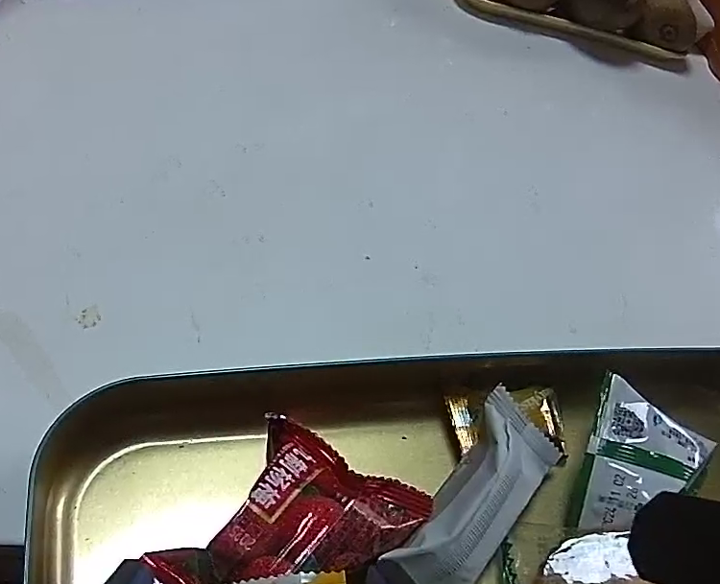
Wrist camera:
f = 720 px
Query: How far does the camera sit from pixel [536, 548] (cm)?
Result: around 24.3 cm
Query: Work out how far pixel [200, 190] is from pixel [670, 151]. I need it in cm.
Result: around 29.2 cm
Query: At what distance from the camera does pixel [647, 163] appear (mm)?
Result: around 410 mm
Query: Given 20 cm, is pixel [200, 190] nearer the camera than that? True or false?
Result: false
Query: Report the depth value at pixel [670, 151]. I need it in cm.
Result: around 42.4 cm
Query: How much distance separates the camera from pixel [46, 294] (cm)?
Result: around 28.9 cm
